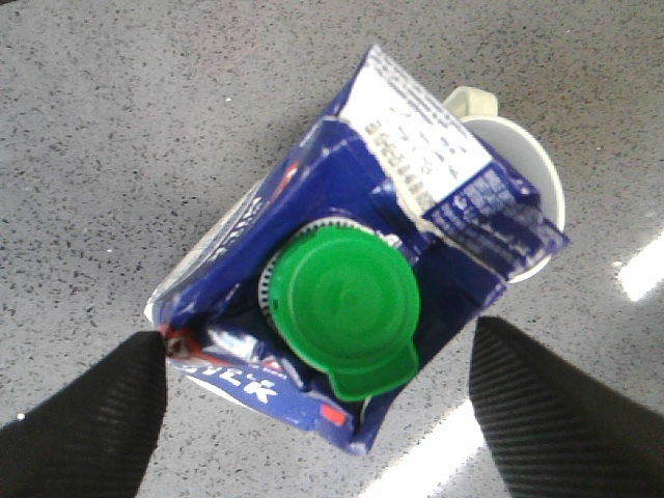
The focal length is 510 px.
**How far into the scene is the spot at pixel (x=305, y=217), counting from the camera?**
I'd estimate 11.9 cm.

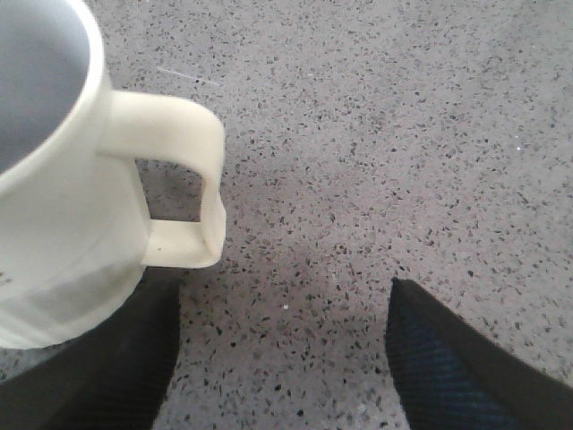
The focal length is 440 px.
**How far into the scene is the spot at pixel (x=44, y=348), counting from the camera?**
I'd estimate 15.8 cm.

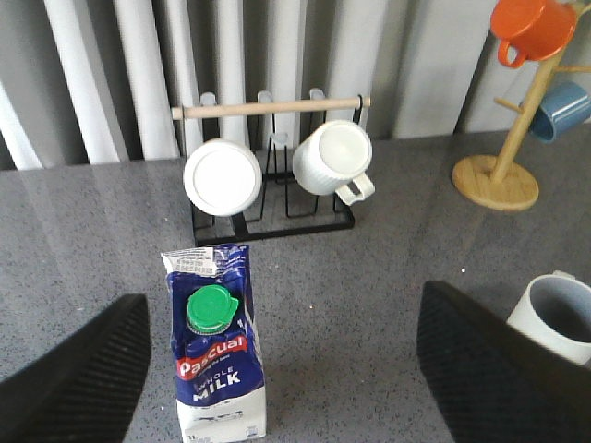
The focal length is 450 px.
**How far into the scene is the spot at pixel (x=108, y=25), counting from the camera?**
I'd estimate 63.2 cm.

